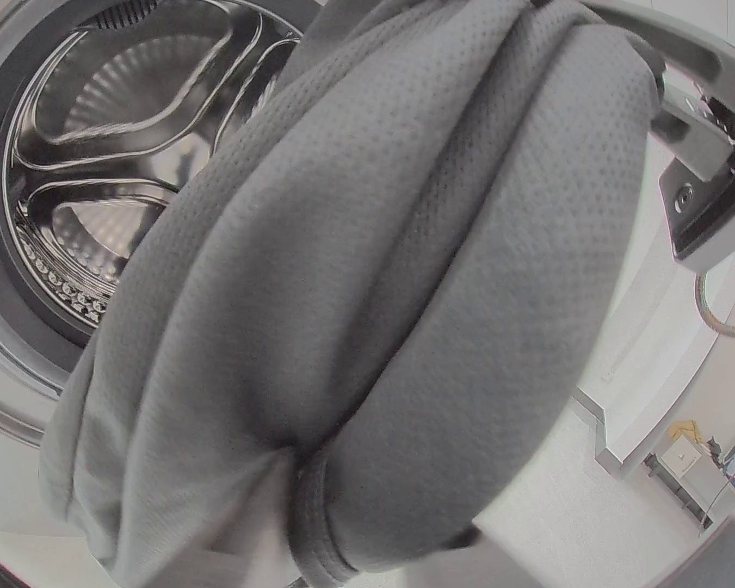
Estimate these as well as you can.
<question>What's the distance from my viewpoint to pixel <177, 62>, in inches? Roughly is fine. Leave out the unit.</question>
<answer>10</answer>
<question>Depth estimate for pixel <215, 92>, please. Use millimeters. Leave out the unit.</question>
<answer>301</answer>
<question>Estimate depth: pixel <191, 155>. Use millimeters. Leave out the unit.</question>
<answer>324</answer>
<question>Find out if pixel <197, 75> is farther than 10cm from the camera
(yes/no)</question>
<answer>Yes.</answer>
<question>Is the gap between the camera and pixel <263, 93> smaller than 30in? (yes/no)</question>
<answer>Yes.</answer>
